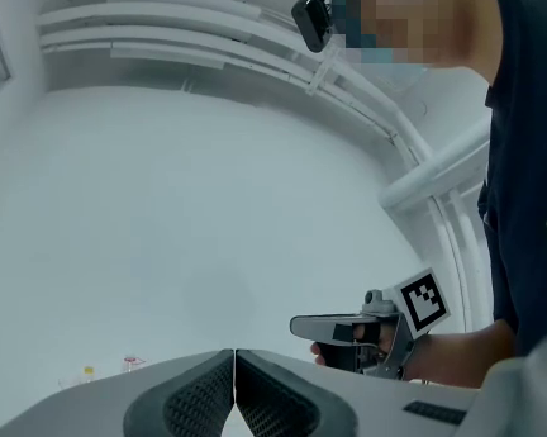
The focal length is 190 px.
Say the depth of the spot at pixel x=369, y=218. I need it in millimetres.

Roughly 1472 millimetres

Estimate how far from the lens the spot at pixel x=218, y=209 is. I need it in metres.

Roughly 0.888 metres

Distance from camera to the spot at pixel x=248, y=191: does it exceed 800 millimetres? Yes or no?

Yes

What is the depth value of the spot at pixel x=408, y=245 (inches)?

Roughly 65.3 inches

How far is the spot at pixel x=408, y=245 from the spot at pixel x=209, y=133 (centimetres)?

Roughly 187.3 centimetres

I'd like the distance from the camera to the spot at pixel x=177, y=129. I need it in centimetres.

Roughly 104.4 centimetres

